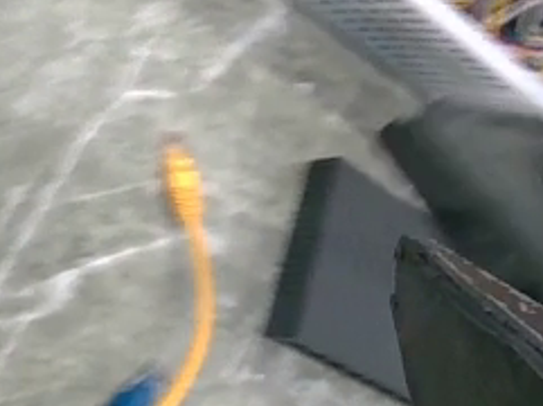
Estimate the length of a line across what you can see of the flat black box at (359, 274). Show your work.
True size ≈ 9.9 cm
Endpoints: (336, 367), (382, 188)
Size in the image = √((382 − 336)² + (367 − 188)²) = 185 px
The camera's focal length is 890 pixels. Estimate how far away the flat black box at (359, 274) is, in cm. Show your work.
Depth = focal length × true size / size in the image = 890 × 9.9 / 185 = 47.6 cm
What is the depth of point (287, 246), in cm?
46.1
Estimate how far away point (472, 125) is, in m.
0.26
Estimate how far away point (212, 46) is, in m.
0.45
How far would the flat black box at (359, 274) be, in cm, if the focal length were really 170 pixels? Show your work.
Depth = focal length × true size / size in the image = 170 × 9.9 / 185 = 9.1 cm
